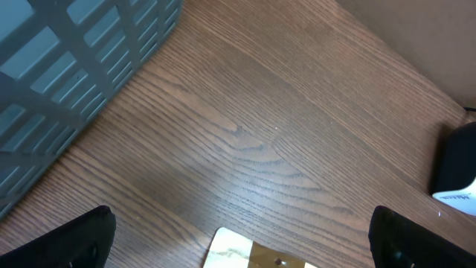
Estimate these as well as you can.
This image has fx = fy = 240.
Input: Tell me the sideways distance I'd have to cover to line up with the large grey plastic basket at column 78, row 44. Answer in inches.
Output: 3.4 inches left or so.
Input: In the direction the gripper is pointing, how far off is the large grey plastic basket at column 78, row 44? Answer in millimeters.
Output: The large grey plastic basket at column 78, row 44: 66 millimeters.
